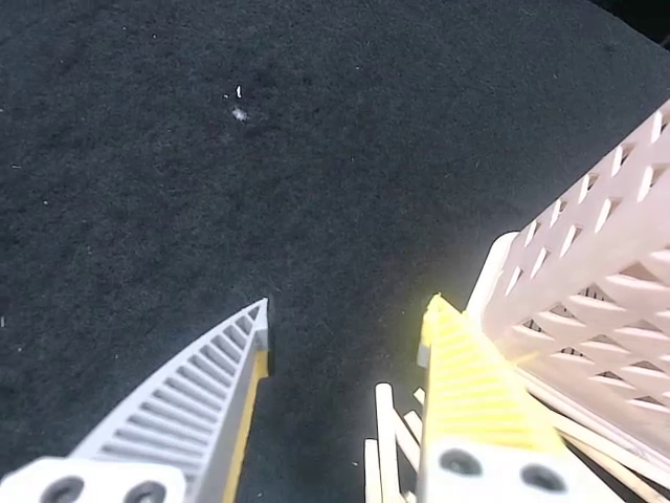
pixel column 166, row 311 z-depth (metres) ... 0.175
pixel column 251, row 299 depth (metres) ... 0.185
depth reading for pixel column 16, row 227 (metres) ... 0.176
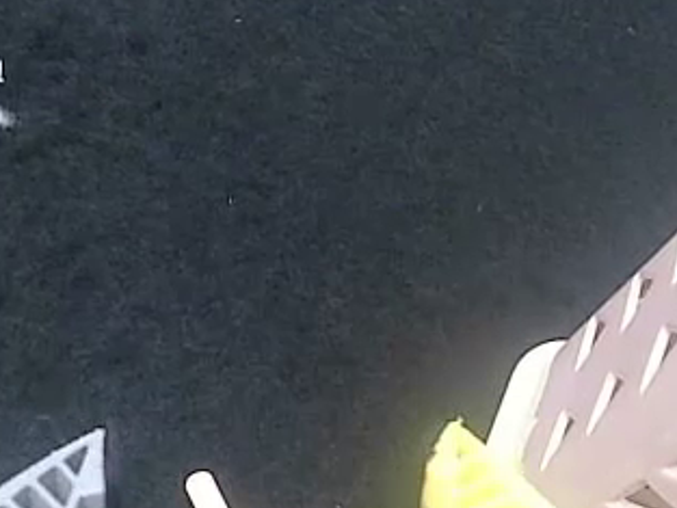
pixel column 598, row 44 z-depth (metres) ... 0.319
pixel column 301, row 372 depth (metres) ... 0.215
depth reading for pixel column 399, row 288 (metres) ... 0.237
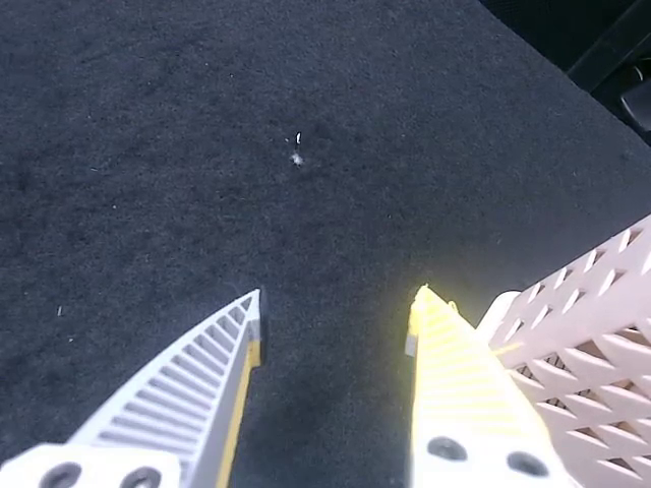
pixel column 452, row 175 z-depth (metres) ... 0.273
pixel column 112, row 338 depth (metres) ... 0.169
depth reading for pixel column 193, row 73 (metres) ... 0.242
